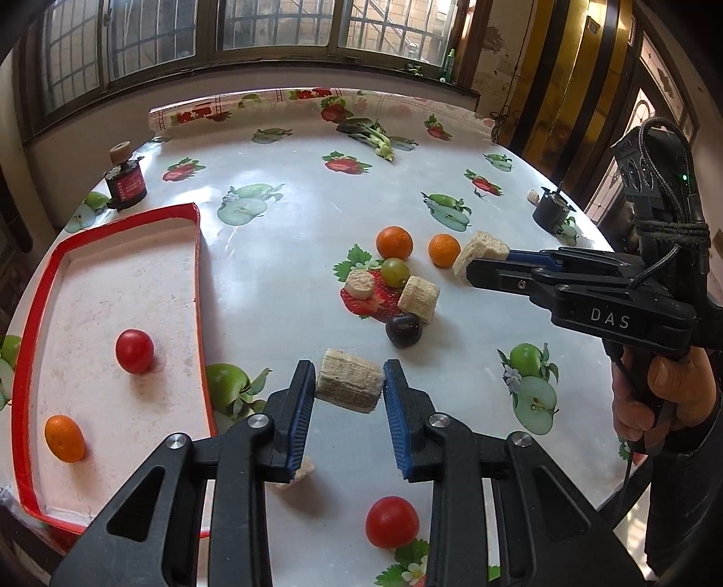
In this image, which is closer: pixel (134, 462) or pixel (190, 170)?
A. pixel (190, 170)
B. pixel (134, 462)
B

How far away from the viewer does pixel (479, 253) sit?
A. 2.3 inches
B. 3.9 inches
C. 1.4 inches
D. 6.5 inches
D

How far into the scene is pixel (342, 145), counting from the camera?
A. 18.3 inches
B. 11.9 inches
A

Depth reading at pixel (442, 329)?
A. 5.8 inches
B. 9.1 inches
B

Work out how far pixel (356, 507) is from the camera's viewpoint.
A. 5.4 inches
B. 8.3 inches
A

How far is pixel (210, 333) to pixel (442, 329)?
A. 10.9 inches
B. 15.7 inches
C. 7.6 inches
C

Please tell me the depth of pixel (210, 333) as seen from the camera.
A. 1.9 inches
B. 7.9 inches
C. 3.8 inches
B

